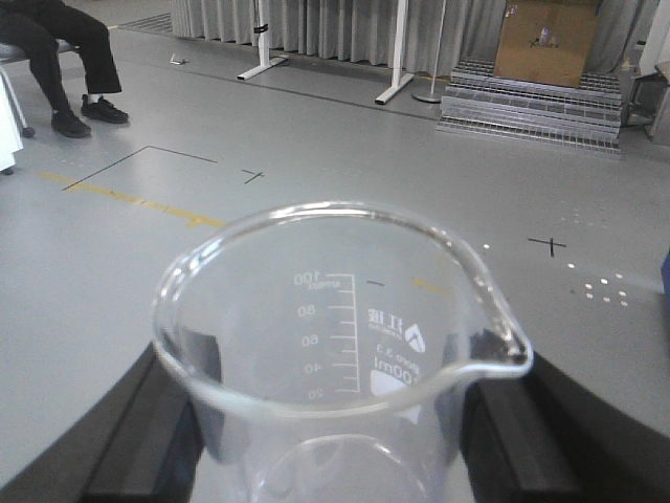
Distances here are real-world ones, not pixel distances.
The distance of the point at 376,458 from the point at 158,168 is about 2.52 m.
The image puts the point at 372,27 at a depth of 3.80 m.
Checking the point at 251,379 against the point at 254,484, the farther from the camera turns out to be the point at 251,379.
In camera coordinates, the point at 158,168 has a depth of 2.45 m.
Subtracting the depth of the point at 376,458 from that of the point at 486,176 gives 2.40 m.
